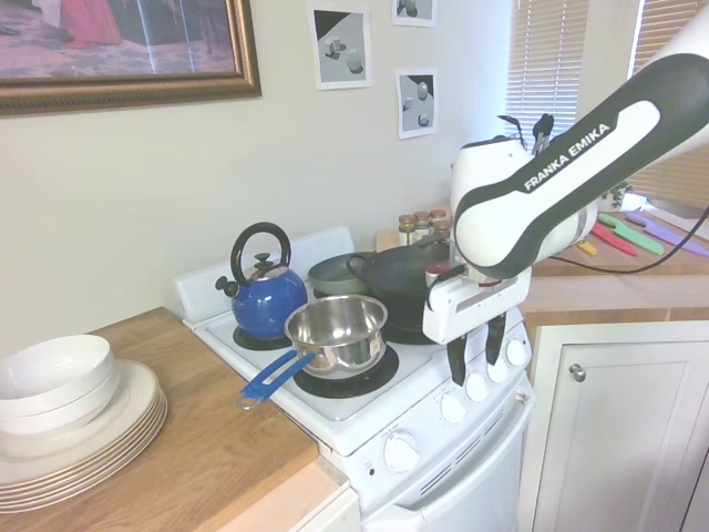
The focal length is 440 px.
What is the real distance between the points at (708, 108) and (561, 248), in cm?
19.4
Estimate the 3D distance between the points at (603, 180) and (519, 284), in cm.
31.3
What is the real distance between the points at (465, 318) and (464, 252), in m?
0.16
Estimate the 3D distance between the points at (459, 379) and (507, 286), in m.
0.16
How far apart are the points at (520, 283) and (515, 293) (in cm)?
1.6
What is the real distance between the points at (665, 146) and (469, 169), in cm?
22.9
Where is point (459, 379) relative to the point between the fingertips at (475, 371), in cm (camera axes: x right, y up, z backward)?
-3.3, -0.4, 2.9
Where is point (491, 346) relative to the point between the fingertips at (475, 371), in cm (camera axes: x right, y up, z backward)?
2.6, 3.9, -0.6
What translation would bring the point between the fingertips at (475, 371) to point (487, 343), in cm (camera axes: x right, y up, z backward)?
2.2, 4.3, -1.0
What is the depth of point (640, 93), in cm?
32.8
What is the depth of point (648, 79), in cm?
32.5
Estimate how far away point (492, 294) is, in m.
0.62
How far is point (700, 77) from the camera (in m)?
0.30
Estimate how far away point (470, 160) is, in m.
0.53
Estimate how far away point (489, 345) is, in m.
0.69
